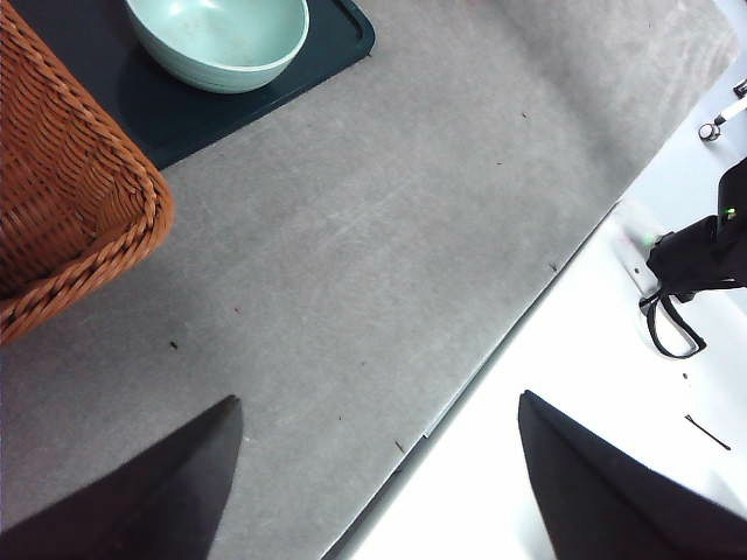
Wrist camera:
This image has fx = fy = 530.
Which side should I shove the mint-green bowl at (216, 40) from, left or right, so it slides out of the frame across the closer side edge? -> right
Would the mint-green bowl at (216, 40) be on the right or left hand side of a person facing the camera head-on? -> right
